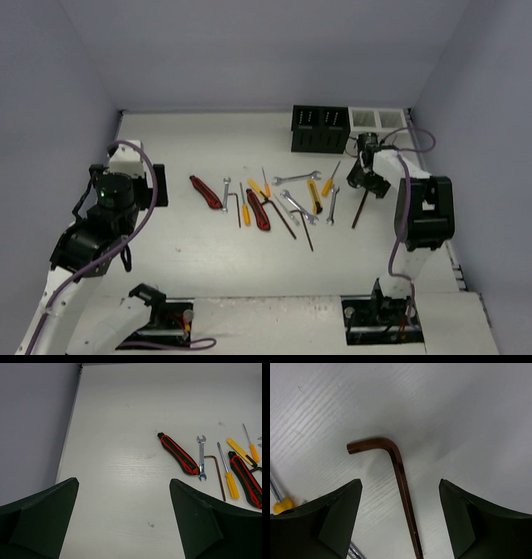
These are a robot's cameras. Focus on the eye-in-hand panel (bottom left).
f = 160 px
Can you tell how far the red-black utility knife @ (178, 453) is from the camera? Tell me briefly.
Answer:
The camera is 440mm from the red-black utility knife @ (178, 453).
How far do I shift left or right to line up with the red-black utility knife @ (178, 453)? Tell me briefly.
Answer:
It's 139mm to the right.
